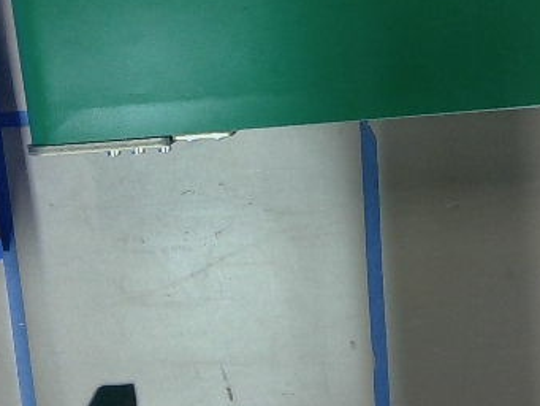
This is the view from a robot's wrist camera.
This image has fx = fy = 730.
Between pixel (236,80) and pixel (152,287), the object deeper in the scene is pixel (152,287).
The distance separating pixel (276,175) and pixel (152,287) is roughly 11.1cm.
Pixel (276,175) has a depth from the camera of 46.8cm.
